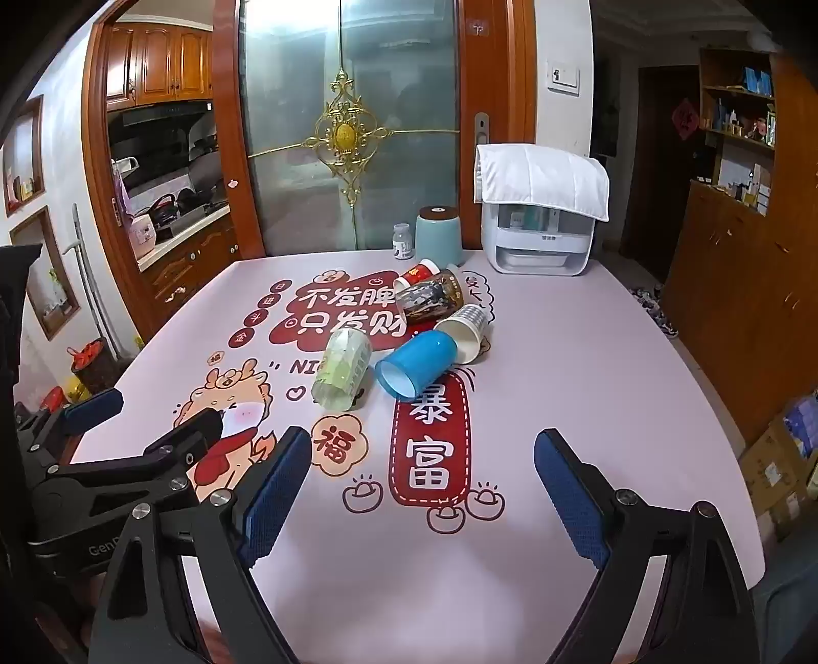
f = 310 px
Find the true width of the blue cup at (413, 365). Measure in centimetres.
6.3 cm

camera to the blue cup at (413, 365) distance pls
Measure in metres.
0.386 m

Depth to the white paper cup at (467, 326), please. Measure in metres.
0.445 m

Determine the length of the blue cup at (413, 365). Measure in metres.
0.114 m

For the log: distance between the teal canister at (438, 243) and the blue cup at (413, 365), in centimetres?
39.2 cm

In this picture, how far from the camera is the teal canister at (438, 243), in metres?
0.676 m

